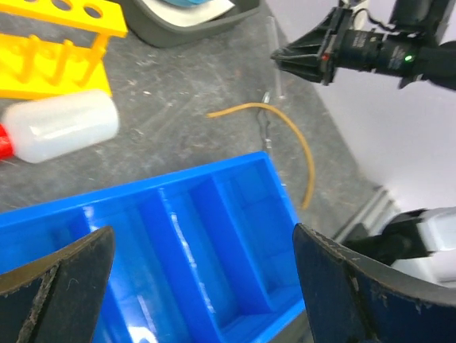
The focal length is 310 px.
**Question:** If a crop mistakenly cut the bottle @ (x=41, y=130) out of the photo, which half was removed, left or right?
Options: left | right
**Answer:** left

**Question:** Pulling the bottle @ (x=41, y=130) toward the side edge of the photo it's closest to: left or right?
Options: right | left
**Answer:** left

